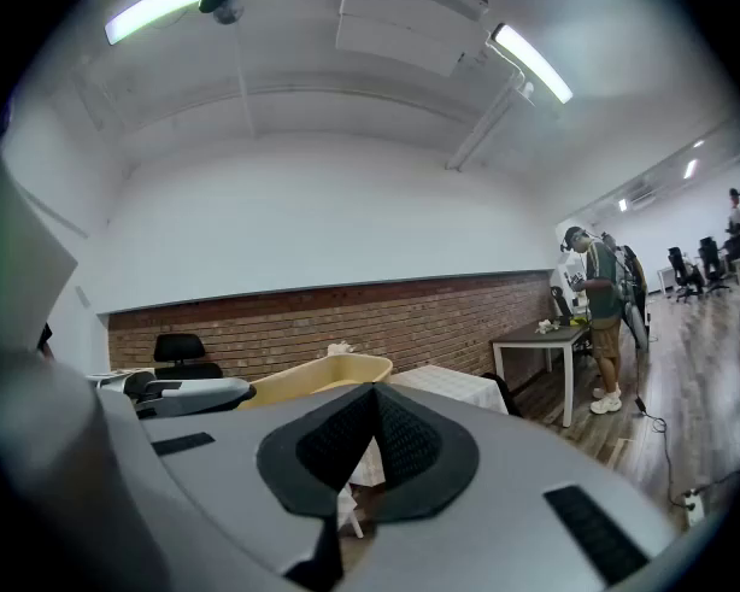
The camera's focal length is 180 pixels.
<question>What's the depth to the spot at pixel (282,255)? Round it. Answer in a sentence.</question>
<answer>Seen from the camera, the spot at pixel (282,255) lies at a depth of 123 centimeters.</answer>
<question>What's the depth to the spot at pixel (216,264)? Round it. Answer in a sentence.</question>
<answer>Seen from the camera, the spot at pixel (216,264) lies at a depth of 110 centimeters.</answer>
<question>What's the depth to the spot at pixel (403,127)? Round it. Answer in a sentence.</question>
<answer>Seen from the camera, the spot at pixel (403,127) lies at a depth of 158 centimeters.</answer>
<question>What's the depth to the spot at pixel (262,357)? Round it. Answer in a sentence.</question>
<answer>Seen from the camera, the spot at pixel (262,357) lies at a depth of 118 centimeters.</answer>
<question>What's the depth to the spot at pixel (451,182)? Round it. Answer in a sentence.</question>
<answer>Seen from the camera, the spot at pixel (451,182) lies at a depth of 181 centimeters.</answer>
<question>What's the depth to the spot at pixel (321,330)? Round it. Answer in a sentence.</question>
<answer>Seen from the camera, the spot at pixel (321,330) lies at a depth of 132 centimeters.</answer>
